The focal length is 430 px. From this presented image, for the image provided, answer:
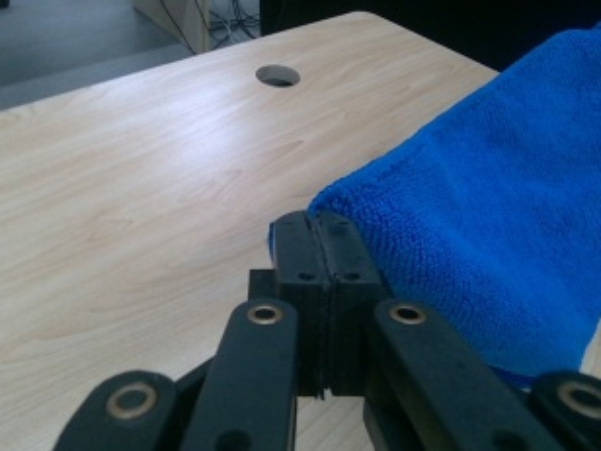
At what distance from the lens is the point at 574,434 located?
54 millimetres

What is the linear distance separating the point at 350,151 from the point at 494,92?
20.3 cm

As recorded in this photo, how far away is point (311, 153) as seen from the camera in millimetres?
380

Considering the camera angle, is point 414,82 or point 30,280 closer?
point 30,280

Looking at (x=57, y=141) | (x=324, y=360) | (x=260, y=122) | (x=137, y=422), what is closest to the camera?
(x=137, y=422)

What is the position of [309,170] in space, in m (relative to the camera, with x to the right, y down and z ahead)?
(0.007, -0.047, 0.362)

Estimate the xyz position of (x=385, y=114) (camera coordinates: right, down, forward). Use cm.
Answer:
(8.6, -11.5, 44.3)

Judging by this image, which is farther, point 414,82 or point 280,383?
point 414,82

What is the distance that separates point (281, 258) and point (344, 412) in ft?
0.56

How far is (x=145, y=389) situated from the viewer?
58 millimetres

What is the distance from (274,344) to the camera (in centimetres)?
6.5

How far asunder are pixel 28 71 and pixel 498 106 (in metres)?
1.69

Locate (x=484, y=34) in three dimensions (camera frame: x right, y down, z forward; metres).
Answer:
(0.495, -0.517, 1.174)

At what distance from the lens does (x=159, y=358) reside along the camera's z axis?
0.763ft

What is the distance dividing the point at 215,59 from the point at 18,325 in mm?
352

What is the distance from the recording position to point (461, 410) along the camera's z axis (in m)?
0.05

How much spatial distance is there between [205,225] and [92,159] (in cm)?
11.8

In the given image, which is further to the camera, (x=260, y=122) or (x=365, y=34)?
(x=365, y=34)

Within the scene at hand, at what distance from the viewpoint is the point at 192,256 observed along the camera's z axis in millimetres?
284

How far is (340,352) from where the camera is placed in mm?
80

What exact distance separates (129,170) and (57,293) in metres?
0.12

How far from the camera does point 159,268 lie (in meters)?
0.27

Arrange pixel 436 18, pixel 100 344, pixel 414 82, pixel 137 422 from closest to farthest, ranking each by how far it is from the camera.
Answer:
pixel 137 422 < pixel 100 344 < pixel 414 82 < pixel 436 18
